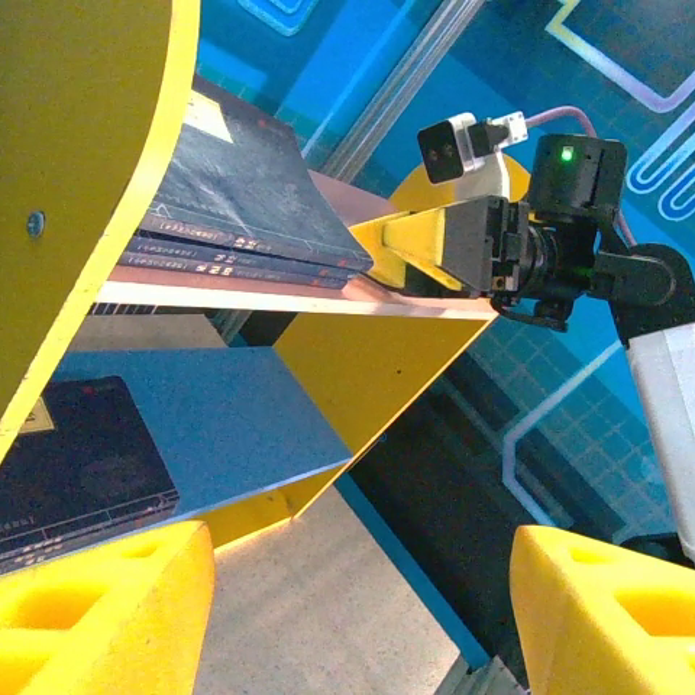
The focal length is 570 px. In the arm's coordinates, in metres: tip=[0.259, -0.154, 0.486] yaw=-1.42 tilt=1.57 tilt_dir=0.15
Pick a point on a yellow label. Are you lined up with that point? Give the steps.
Yellow label: at (42, 423)
Where the gripper would land if lowered vertically: below the image
Offset right in the image ~ -0.090 m
Offset up in the image ~ 0.288 m
Image right, in the arm's axes = (cos(yaw), sin(yaw)) = (cos(-1.42), sin(-1.42)) = (0.150, -0.989)
Image up, in the arm's axes = (-sin(yaw), cos(yaw)) = (0.989, 0.150)
Move = offset right * image right + offset up * image up = -0.090 * (0.150, -0.989) + 0.288 * (0.989, 0.150) = (0.271, 0.132) m
Target = tip + move = (0.259, -0.154) + (0.271, 0.132) = (0.530, -0.022) m
Length of the move = sqrt(0.271**2 + 0.132**2) = 0.301 m
Lined up (within 0.02 m)? 0.301 >= 0.02, so no
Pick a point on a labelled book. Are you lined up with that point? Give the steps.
Labelled book: at (145, 242)
Where the gripper would land if lowered vertically: below the image
Offset right in the image ~ -0.075 m
Offset up in the image ~ 0.163 m
Image right, in the arm's axes = (cos(yaw), sin(yaw)) = (cos(-1.42), sin(-1.42)) = (0.150, -0.989)
Image up, in the arm's axes = (-sin(yaw), cos(yaw)) = (0.989, 0.150)
Move = offset right * image right + offset up * image up = -0.075 * (0.150, -0.989) + 0.163 * (0.989, 0.150) = (0.150, 0.099) m
Target = tip + move = (0.259, -0.154) + (0.150, 0.099) = (0.409, -0.055) m
Length of the move = sqrt(0.150**2 + 0.099**2) = 0.180 m
Lined up (within 0.02 m)? 0.180 >= 0.02, so no
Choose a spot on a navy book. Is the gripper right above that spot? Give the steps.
Navy book: at (81, 478)
Where the gripper would land if lowered vertically: below the image
Offset right in the image ~ -0.043 m
Offset up in the image ~ 0.263 m
Image right, in the arm's axes = (cos(yaw), sin(yaw)) = (cos(-1.42), sin(-1.42)) = (0.150, -0.989)
Image up, in the arm's axes = (-sin(yaw), cos(yaw)) = (0.989, 0.150)
Move = offset right * image right + offset up * image up = -0.043 * (0.150, -0.989) + 0.263 * (0.989, 0.150) = (0.254, 0.082) m
Target = tip + move = (0.259, -0.154) + (0.254, 0.082) = (0.513, -0.072) m
Length of the move = sqrt(0.254**2 + 0.082**2) = 0.267 m
Lined up (within 0.02 m)? 0.267 >= 0.02, so no
